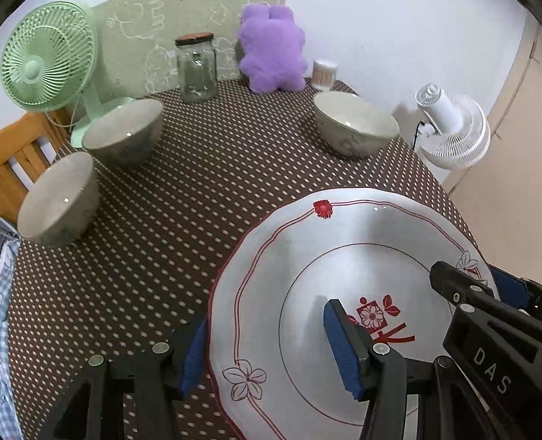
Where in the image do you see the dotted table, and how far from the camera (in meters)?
(178,213), 0.242 meters

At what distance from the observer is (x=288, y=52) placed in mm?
368

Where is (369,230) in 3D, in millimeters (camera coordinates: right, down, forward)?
(63, 6, 141)

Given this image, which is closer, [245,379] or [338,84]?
[245,379]

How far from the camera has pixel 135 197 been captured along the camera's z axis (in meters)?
0.253

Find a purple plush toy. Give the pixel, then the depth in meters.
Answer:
(272, 48), 0.358 meters

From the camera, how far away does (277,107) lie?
0.389 metres

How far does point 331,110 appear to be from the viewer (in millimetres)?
310

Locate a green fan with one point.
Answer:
(42, 55)

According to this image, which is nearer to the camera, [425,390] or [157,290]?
[425,390]

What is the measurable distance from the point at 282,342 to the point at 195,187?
8.36 inches

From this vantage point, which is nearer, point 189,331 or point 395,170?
point 189,331

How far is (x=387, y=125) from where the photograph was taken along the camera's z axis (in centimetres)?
28.4

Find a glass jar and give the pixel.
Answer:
(197,70)

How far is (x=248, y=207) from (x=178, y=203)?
0.080 meters

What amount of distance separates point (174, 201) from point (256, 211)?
96 mm

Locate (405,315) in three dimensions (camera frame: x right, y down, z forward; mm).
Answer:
(83, 57, 116)

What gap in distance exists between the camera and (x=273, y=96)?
0.422 metres

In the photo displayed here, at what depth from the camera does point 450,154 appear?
1.673 feet

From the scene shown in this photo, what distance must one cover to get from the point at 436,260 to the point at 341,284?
6.9 centimetres

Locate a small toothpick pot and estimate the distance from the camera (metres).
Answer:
(325, 74), 0.427 metres

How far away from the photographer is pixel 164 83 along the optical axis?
0.436 m
